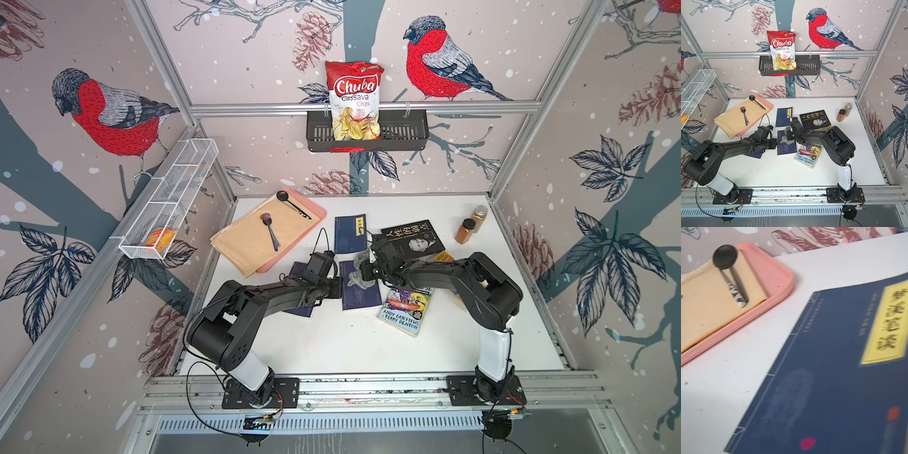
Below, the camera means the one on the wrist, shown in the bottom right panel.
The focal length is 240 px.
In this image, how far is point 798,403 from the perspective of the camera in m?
0.170

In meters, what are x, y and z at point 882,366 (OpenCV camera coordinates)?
(0.061, 0.018, 0.159)

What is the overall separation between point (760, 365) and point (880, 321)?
0.114 metres

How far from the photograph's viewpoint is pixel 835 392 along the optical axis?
0.161 metres

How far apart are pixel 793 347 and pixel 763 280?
174 millimetres

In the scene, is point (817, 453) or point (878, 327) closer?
point (817, 453)

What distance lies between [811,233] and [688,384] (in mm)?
314

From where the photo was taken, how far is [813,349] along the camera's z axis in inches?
8.15

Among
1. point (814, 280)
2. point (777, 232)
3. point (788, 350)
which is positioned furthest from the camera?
point (777, 232)

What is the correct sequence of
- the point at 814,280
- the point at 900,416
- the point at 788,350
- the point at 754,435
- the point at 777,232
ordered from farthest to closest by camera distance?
the point at 777,232 → the point at 814,280 → the point at 788,350 → the point at 754,435 → the point at 900,416

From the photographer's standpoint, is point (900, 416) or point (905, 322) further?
point (905, 322)

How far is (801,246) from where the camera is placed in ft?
1.490

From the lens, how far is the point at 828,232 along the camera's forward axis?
16.66 inches

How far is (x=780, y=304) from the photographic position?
0.319 m

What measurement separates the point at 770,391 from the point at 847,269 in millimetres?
216

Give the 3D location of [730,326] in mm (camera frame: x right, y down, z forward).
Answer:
(-74, -13, 287)

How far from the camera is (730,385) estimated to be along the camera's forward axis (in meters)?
0.225

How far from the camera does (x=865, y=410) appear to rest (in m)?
0.140

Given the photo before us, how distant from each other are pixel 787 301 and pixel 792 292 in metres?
0.025

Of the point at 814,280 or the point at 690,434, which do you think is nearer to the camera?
the point at 690,434

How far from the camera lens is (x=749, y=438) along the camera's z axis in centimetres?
16.8

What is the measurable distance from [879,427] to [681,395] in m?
0.204

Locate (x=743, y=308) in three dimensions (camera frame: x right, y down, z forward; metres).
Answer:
(-0.062, -0.033, 0.302)
